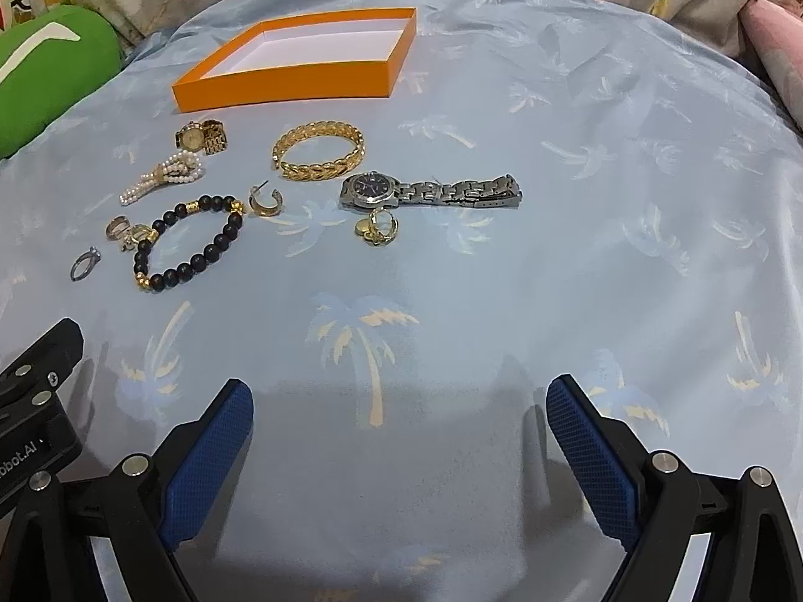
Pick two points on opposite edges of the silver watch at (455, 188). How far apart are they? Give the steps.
Physical size: about 8.9 cm
Edges: (341, 191), (518, 187)
Apparent size = sqrt((518 - 341)^2 + (191 - 187)^2) = 177 px
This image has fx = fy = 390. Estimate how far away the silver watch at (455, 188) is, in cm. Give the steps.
Depth = focal length * physical size / apparent size = 390 * 8.9 / 177 = 19.6 cm
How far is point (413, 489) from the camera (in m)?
0.109
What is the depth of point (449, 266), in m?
0.167
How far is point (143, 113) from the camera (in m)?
0.324
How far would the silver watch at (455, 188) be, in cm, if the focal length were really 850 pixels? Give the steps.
Depth = focal length * physical size / apparent size = 850 * 8.9 / 177 = 42.7 cm
